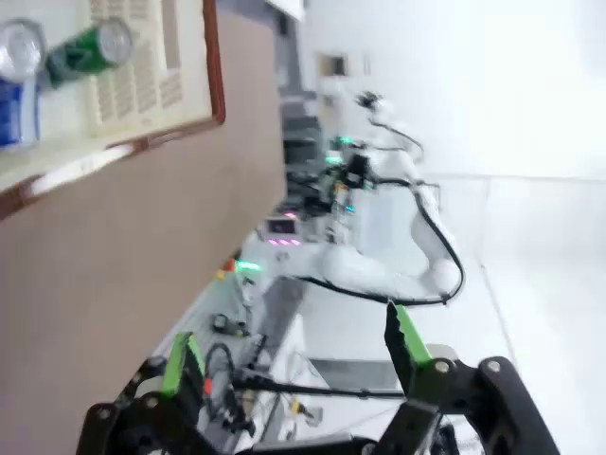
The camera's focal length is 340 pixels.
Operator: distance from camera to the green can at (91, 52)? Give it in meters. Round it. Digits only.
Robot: 0.24
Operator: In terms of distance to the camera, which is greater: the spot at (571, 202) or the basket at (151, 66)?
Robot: spot at (571, 202)
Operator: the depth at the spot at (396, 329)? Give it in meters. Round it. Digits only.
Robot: 0.13
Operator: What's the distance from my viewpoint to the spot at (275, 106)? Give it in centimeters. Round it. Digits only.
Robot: 106
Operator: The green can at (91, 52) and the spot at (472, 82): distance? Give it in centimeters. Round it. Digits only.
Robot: 450
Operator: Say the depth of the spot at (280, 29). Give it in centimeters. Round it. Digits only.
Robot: 368
